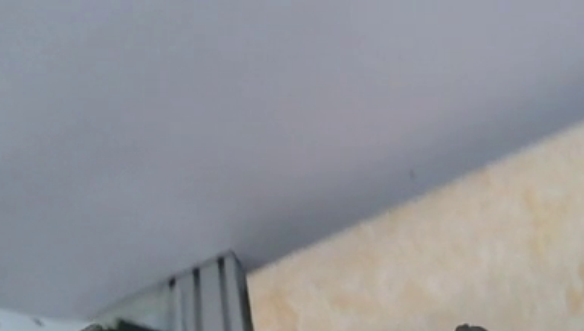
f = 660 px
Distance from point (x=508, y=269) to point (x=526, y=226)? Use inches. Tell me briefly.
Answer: A straight line from point (x=526, y=226) to point (x=508, y=269) would be 2.1in long.
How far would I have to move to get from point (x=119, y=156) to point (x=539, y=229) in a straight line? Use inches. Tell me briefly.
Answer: A string stretched from point (x=119, y=156) to point (x=539, y=229) would measure 15.6in.
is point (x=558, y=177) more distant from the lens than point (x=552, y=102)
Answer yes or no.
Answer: no
